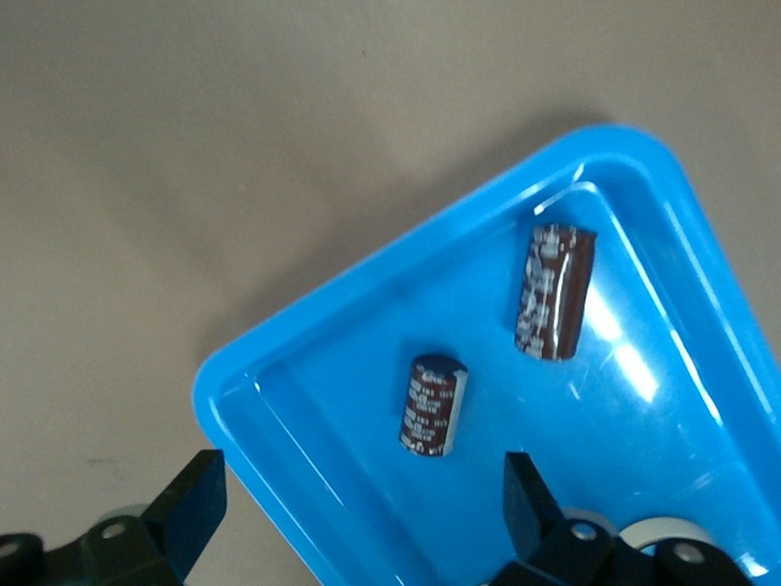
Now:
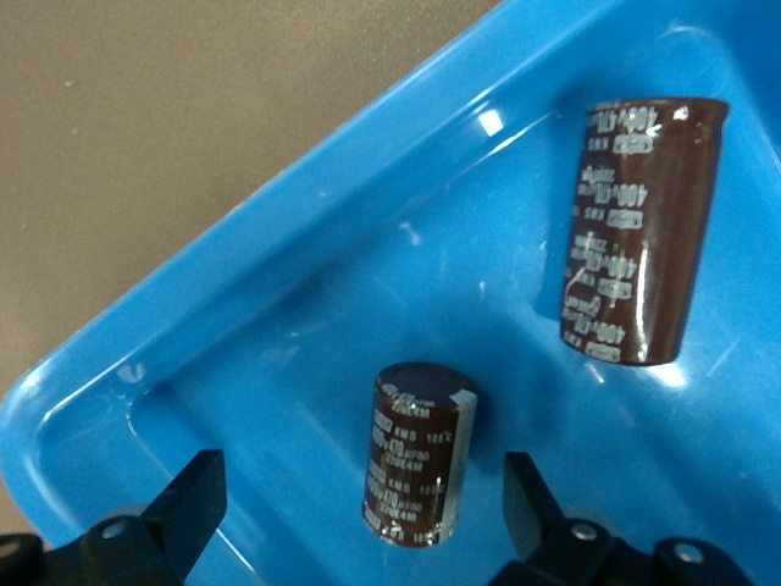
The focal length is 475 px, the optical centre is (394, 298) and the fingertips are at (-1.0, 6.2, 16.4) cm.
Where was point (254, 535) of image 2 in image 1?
[324, 452]
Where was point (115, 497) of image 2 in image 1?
[255, 432]
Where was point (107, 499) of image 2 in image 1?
[248, 431]
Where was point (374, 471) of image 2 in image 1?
[408, 413]
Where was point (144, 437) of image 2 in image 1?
[265, 395]
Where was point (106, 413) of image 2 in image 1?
[248, 378]
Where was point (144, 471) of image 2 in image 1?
[266, 417]
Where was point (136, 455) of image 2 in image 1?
[261, 406]
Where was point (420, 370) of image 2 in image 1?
[437, 358]
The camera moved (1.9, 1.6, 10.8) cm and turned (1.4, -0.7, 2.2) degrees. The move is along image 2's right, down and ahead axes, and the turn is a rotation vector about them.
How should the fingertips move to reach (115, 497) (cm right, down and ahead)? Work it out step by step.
Match in image 1: (255, 432)
Lens distortion: small
With the camera's turn undone = (255, 432) rotated by (-1.4, 0.7, -2.2) degrees = (266, 449)
Shift in x = 266 - 115 = 151 px
Pixels from centre = 266 - 394 = -128 px
Depth = (focal length * move right - pixels from centre * move ahead) / shift = (475 * 1.9 - (-128) * 10.8) / 151 = (902.5 - (-1382.4)) / 151 = 2284.9 / 151 = 15.1 cm
Right of the camera ≈ -9.0 cm
Down from the camera ≈ 6.4 cm
From the fingertips = (right, down, depth) - fingertips = (-9.0, 6.4, 15.1) - (-1.0, 6.2, 16.4) = (-8.0, 0.2, -1.3) cm
Would the fingertips close on that exact spot? no
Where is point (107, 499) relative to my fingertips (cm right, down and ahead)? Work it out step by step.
Match in image 1: (248, 431)
Lens distortion: small
With the camera's turn undone = (248, 431) rotated by (-1.4, 0.7, -2.2) degrees = (259, 449)
Shift in x = 259 - 107 = 152 px
Pixels from centre = 259 - 394 = -135 px
Depth = (focal length * move right - pixels from centre * move ahead) / shift = (475 * 1.9 - (-135) * 10.8) / 152 = (902.5 - (-1458)) / 152 = 2360.5 / 152 = 15.5 cm
Right of the camera ≈ -9.5 cm
Down from the camera ≈ 6.7 cm
From the fingertips = (right, down, depth) - fingertips = (-9.5, 6.7, 15.5) - (-1.0, 6.2, 16.4) = (-8.5, 0.5, -0.9) cm
Would the fingertips close on that exact spot? no
